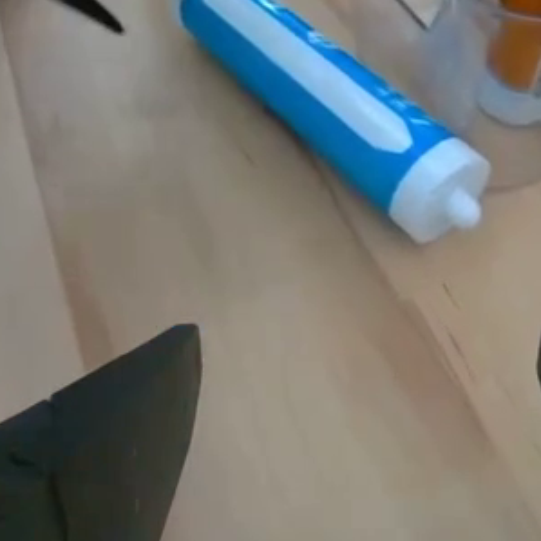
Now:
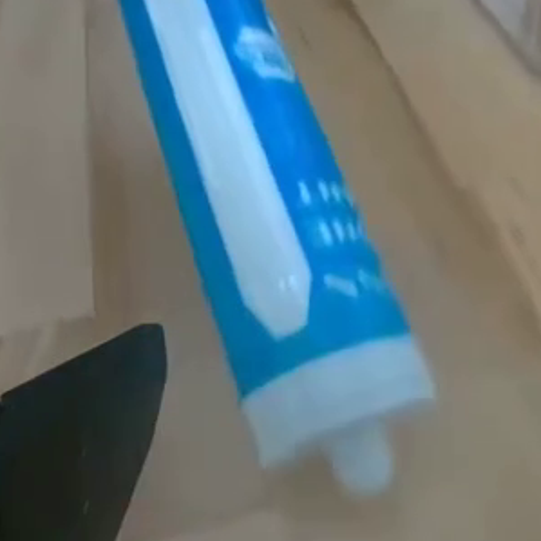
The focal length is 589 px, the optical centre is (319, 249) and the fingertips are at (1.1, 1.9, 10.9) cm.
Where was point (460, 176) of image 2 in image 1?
[400, 290]
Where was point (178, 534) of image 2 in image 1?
out of view
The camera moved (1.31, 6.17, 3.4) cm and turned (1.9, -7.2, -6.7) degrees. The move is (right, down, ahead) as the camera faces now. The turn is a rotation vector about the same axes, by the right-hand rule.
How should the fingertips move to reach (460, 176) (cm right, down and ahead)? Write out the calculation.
Match in image 1: (400, 290)
Lens distortion: small
Corrected for the turn = (400, 290) rotated by (-1.9, 7.2, 6.7) degrees = (471, 325)
Parallax in y = 325 - 176 = 149 px
Pixels from centre = 325 - 249 = 76 px
Depth = (focal length × move down - pixels from centre × move ahead) / parallax = (589 × 6.17 - 76 × 3.4) / 149 = (3634.13 - 258.4) / 149 = 3375.73 / 149 = 22.7 cm
Right of the camera = (x - centre x) × depth / focal length = (460 - 319) × 22.7 / 589 = 5.4 cm
Down from the camera = (y - centre y) × depth / focal length = (176 - 249) × 22.7 / 589 = -2.8 cm
Offset = (right, down, depth) - fingertips = (5.4, -2.8, 22.7) - (1.1, 1.9, 10.9) = (4.3, -4.7, 11.8) cm
If I closed now, would that point be between the fingertips? no
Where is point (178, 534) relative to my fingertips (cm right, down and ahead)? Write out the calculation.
Match in image 1: out of view, so can't triangulate
Depth ≈ 15.7 cm
Right of the camera = (x - centre x) × depth / focal length = (178 - 319) × 15.7 / 589 = -3.8 cm
Down from the camera = (y - centre y) × depth / focal length = (534 - 249) × 15.7 / 589 = 7.6 cm
Offset = (right, down, depth) - fingertips = (-3.8, 7.6, 15.7) - (1.1, 1.9, 10.9) = (-4.9, 5.7, 4.8) cm
If I closed now, would that point be between the fingertips? no
